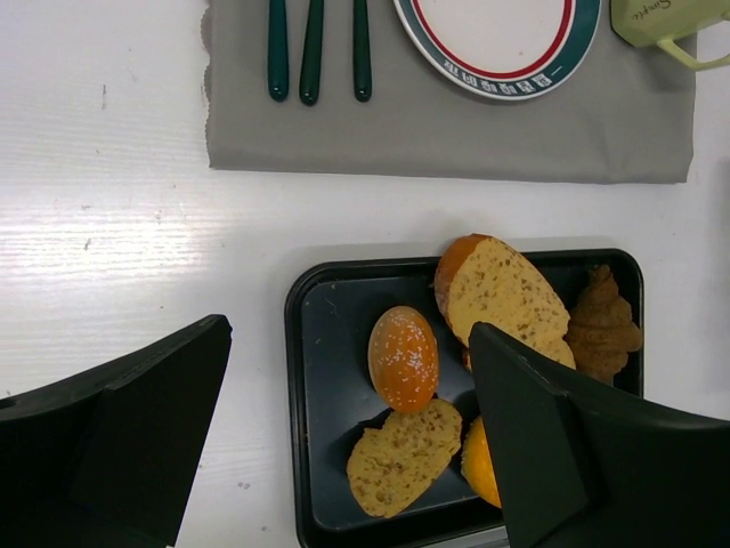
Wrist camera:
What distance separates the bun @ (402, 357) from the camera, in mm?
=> Around 333 millimetres
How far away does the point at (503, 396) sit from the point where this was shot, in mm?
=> Around 114 millimetres
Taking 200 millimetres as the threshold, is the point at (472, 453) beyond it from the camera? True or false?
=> True
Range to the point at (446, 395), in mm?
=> Around 391 millimetres
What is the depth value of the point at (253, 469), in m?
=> Around 0.35 metres
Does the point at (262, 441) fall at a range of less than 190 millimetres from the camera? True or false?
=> False
